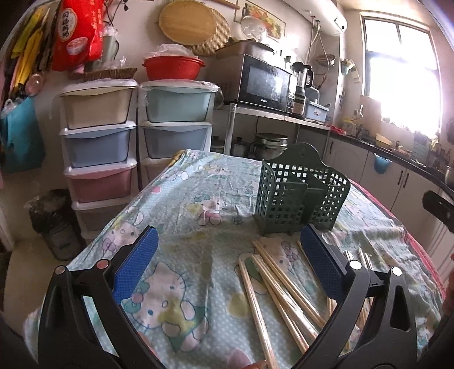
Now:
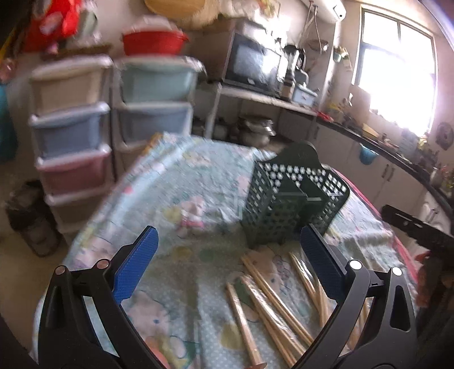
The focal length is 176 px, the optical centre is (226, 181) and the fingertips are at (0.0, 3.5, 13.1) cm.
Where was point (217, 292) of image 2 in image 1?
[230, 267]
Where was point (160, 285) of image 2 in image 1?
[179, 259]
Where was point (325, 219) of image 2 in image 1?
[329, 211]
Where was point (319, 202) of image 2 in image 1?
[320, 191]
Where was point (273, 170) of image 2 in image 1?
[279, 168]
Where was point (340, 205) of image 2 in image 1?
[343, 197]
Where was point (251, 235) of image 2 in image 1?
[261, 224]
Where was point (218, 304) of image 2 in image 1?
[229, 276]
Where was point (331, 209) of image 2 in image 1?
[334, 201]
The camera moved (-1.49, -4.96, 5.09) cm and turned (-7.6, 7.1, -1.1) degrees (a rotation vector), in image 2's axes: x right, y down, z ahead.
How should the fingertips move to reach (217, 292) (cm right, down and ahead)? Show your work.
Match in image 1: (230, 267)
Lens distortion: too large to triangulate
Depth by eye ~ 18.8 cm
Right of the camera ~ -1.1 cm
Down from the camera ~ 14.0 cm
From the fingertips = (right, down, depth) - fingertips = (-1.1, 14.0, 18.8) - (0.0, 3.5, 13.1) = (-1.1, 10.5, 5.7) cm
Between the fingers? no
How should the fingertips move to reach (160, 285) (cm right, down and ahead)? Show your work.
Match in image 1: (179, 259)
Lens distortion: too large to triangulate
Depth by eye ~ 17.9 cm
Right of the camera ~ -8.2 cm
Down from the camera ~ 13.0 cm
From the fingertips = (right, down, depth) - fingertips = (-8.2, 13.0, 17.9) - (0.0, 3.5, 13.1) = (-8.2, 9.5, 4.8) cm
Between the fingers? no
